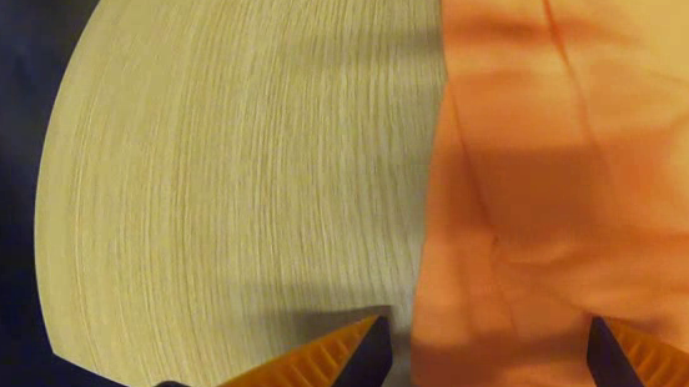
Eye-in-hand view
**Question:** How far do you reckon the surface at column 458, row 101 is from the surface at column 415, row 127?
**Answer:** 2.0 cm

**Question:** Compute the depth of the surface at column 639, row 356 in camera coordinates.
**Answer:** 8.4 cm

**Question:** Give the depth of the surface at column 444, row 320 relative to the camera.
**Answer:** 12.6 cm

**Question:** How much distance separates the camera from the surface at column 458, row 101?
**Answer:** 13.7 cm

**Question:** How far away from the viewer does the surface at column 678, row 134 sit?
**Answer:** 10.5 cm

